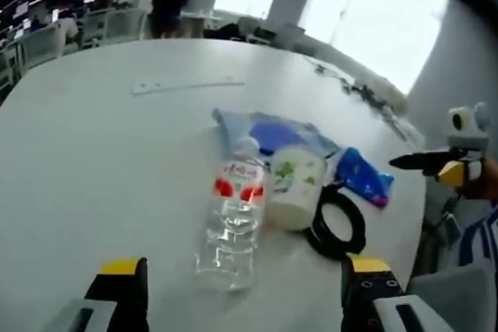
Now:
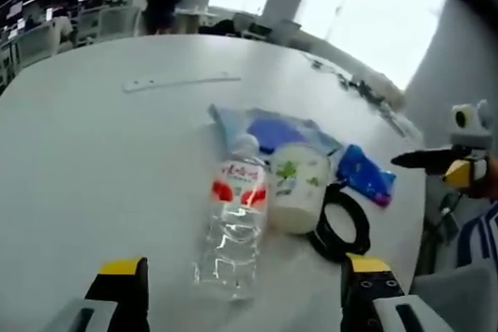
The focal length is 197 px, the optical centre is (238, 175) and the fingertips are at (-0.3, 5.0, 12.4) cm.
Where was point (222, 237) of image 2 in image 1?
[223, 230]
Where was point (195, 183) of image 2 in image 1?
[197, 183]
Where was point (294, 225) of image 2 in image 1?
[291, 221]
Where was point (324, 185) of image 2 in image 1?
[320, 184]
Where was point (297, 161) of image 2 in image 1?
[295, 162]
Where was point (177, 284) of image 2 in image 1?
[179, 275]
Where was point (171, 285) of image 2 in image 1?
[172, 278]
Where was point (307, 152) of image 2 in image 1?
[305, 154]
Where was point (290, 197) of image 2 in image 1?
[287, 194]
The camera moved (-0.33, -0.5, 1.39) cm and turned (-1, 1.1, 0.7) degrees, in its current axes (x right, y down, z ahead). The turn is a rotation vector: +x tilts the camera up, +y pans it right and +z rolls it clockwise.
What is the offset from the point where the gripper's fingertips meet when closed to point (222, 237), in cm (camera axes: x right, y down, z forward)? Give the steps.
Match in image 1: (223, 230)
Lens distortion: too large to triangulate
Estimated depth: about 13.8 cm
Right of the camera = (x - centre x) * depth / focal length = (222 - 238) * 13.8 / 197 = -1.1 cm
Down from the camera = (y - centre y) * depth / focal length = (237 - 175) * 13.8 / 197 = 4.3 cm
From the fingertips = (right, down, depth) - fingertips = (-1.1, 4.3, 13.8) - (-0.3, 5.0, 12.4) = (-0.8, -0.7, 1.4) cm
Between the fingers? maybe
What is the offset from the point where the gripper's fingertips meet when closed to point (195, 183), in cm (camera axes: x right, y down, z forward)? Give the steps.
Match in image 1: (197, 183)
Lens distortion: small
Without the rotation = (197, 183) rotated by (1, -1.1, -0.7) degrees = (193, 180)
Parallax in y = 180 - 183 = -3 px, too small to triangulate
Estimated depth: about 22.0 cm
Right of the camera = (x - centre x) * depth / focal length = (195 - 238) * 22.0 / 197 = -4.8 cm
Down from the camera = (y - centre y) * depth / focal length = (183 - 175) * 22.0 / 197 = 0.9 cm
From the fingertips = (right, down, depth) - fingertips = (-4.8, 0.9, 22.0) - (-0.3, 5.0, 12.4) = (-4.5, -4.1, 9.6) cm
Between the fingers? no
